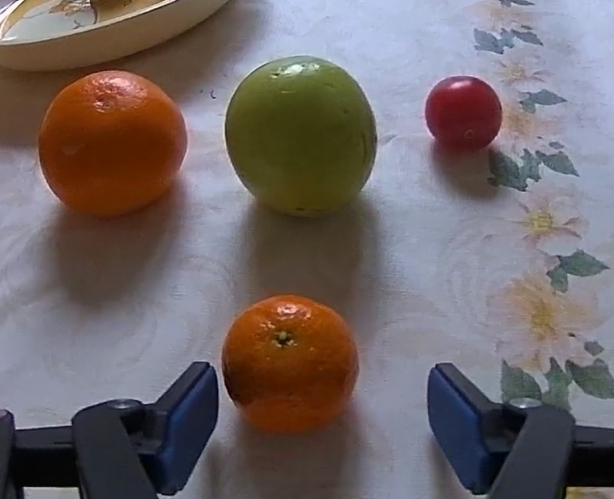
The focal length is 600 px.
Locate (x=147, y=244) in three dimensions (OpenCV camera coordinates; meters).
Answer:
(-0.056, -0.002, 0.210)

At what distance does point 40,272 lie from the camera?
0.671ft

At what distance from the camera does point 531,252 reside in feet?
0.64

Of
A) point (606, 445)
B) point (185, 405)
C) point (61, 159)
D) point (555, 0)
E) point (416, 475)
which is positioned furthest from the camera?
point (555, 0)

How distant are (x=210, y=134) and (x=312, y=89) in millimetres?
75

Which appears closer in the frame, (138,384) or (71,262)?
(138,384)

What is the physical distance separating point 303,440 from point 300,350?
38 millimetres

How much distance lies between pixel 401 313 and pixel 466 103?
3.36 inches

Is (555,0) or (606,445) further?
(555,0)

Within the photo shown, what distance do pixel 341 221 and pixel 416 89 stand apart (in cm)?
8.5

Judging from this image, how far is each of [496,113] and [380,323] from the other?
94 mm

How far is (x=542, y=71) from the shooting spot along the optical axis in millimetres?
261

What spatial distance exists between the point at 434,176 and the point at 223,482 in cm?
13.3

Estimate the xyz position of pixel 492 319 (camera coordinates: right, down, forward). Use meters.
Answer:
(0.057, 0.022, 0.179)

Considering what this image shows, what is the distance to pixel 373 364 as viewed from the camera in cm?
17.3

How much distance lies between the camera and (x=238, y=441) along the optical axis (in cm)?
16.0

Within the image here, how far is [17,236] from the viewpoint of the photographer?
0.22 m

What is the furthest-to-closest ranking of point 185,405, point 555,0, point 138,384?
1. point 555,0
2. point 138,384
3. point 185,405

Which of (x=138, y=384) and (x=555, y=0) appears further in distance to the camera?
(x=555, y=0)

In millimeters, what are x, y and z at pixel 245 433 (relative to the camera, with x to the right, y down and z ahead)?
(-17, 51, 162)

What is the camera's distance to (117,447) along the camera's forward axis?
82 millimetres

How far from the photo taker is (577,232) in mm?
196

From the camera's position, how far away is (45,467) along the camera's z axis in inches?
3.32
